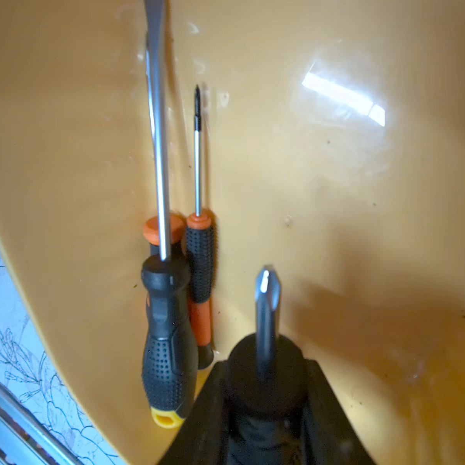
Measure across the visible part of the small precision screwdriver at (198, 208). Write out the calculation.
Actual span ≈ 13.4 cm
Edge pixels: (194, 91), (205, 367)
Apparent span = sqrt((205 - 194)^2 + (367 - 91)^2) = 276 px
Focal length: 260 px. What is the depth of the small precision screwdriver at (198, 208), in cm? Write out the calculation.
Depth = focal length * actual span / apparent span = 260 * 13.4 / 276 = 12.6 cm
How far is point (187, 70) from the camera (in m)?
0.099
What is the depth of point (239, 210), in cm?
11.3
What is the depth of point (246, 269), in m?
0.124
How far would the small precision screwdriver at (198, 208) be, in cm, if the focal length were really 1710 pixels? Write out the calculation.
Depth = focal length * actual span / apparent span = 1710 * 13.4 / 276 = 83.0 cm
